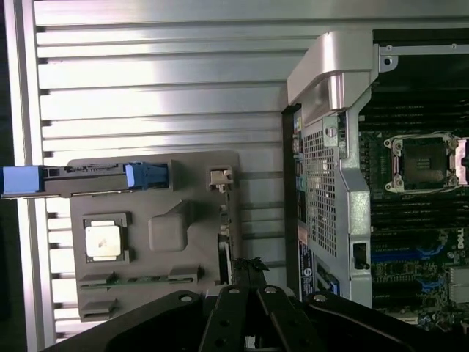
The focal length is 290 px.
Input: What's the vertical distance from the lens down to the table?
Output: The lens's height over the table is 38 cm.
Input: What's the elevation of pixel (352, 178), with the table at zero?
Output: Measured up from the table, pixel (352, 178) is at 16 cm.
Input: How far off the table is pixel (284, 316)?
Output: Relative to the table, the height of pixel (284, 316) is 29 cm.
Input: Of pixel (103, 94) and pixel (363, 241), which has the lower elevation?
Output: Of pixel (103, 94) and pixel (363, 241), pixel (103, 94) is lower.
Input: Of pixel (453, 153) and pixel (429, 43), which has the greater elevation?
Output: The one that's higher is pixel (429, 43).
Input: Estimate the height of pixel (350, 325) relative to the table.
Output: Relative to the table, the height of pixel (350, 325) is 29 cm.
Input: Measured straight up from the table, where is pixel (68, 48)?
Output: Measured up from the table, pixel (68, 48) is at 0 cm.
